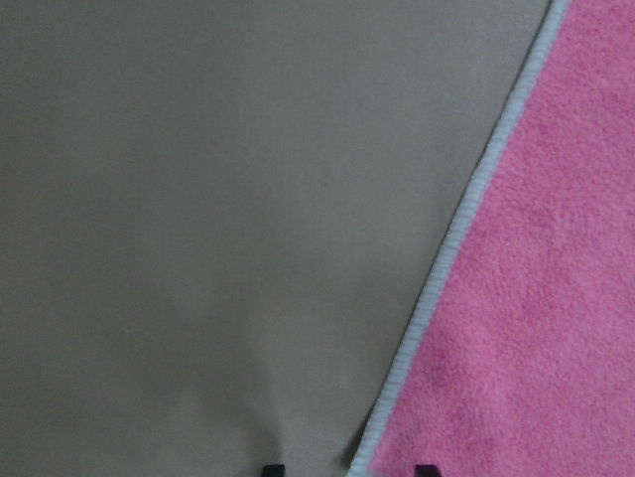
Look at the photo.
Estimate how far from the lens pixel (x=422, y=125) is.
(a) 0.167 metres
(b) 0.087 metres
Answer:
(a) 0.167 metres
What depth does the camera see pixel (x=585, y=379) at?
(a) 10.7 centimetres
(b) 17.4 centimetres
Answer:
(b) 17.4 centimetres
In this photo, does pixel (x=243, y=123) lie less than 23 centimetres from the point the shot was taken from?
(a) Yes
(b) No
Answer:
(a) Yes
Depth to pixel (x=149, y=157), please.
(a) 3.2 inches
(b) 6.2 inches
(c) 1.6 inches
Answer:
(b) 6.2 inches
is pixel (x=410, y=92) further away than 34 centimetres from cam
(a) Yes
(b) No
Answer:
(b) No
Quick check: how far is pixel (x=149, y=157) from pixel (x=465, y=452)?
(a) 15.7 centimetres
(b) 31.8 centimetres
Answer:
(a) 15.7 centimetres
